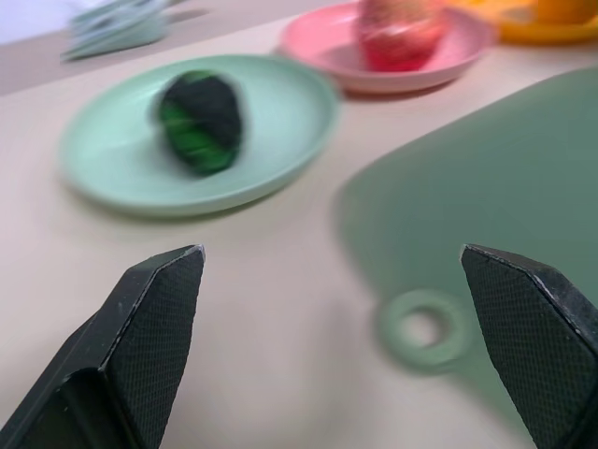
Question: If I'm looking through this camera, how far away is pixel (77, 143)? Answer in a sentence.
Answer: Pixel (77, 143) has a depth from the camera of 25.8 centimeters.

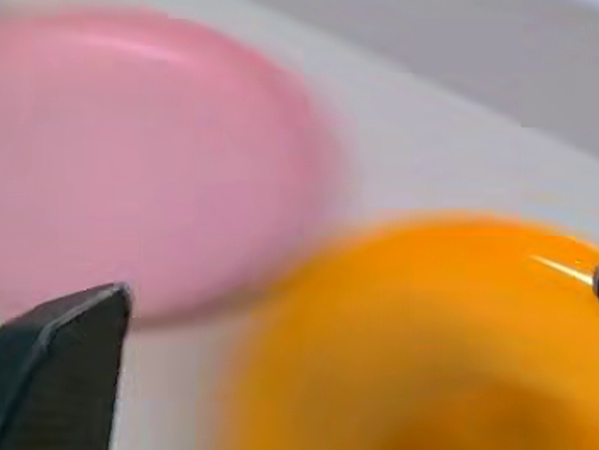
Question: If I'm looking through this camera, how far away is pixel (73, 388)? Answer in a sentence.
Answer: Pixel (73, 388) has a depth from the camera of 7.6 centimeters.

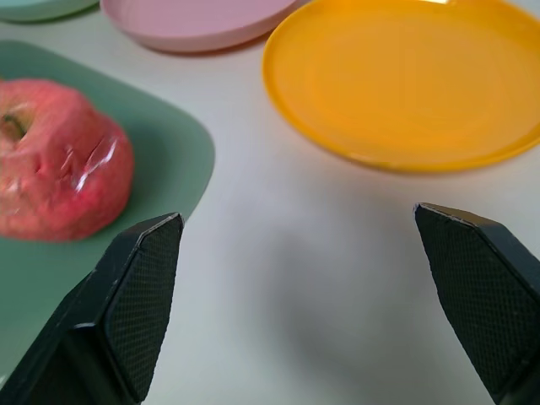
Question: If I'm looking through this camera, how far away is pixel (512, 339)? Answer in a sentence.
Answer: Pixel (512, 339) has a depth from the camera of 6.2 centimeters.

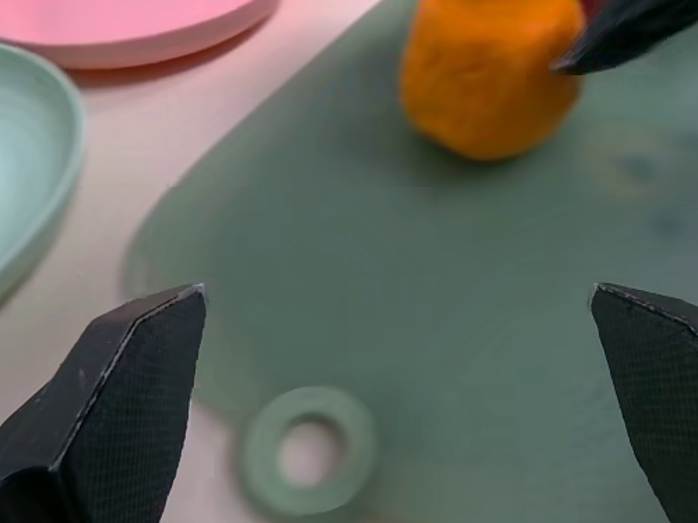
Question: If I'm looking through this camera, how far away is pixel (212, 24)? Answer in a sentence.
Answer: Pixel (212, 24) has a depth from the camera of 26.9 centimeters.

